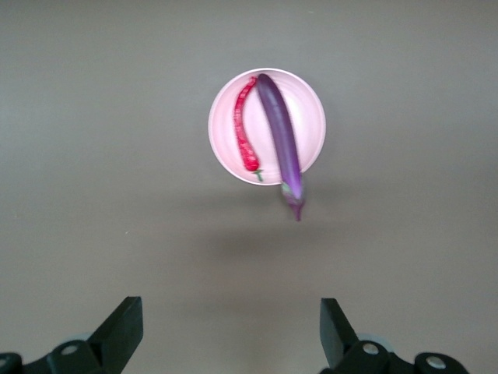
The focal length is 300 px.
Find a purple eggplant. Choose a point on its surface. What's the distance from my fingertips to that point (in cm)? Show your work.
Where the fingertips would meet: pixel (232, 304), depth ≈ 16.4 cm
Purple eggplant: pixel (270, 95), depth ≈ 48.5 cm
Ahead = object depth - fingertip depth = 48.5 - 16.4 = 32.1 cm
Right of the fingertips ≈ 4.1 cm
Down from the fingertips ≈ -21.5 cm
Straight-line distance = √(ahead² + right² + down²) = √(32.1² + 4.1² + (-21.5)²) = 38.9 cm
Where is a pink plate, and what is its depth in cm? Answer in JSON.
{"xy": [303, 103], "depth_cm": 51.8}
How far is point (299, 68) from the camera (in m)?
0.519
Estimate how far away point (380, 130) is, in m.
0.532
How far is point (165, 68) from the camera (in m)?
0.528
